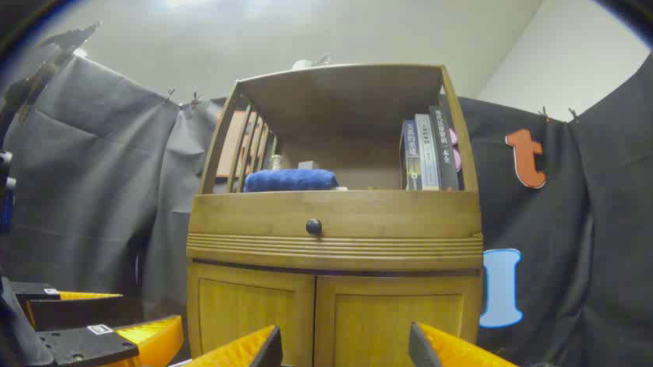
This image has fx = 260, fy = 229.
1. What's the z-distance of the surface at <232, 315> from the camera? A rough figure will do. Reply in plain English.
It's about 39 centimetres away.
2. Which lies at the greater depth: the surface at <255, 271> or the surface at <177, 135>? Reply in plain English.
I think the surface at <177, 135>.
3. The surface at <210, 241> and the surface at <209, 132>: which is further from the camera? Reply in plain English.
The surface at <209, 132>, it's more distant.
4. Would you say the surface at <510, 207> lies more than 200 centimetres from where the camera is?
no
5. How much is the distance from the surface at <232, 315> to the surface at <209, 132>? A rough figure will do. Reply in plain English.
That's roughly 108 centimetres.
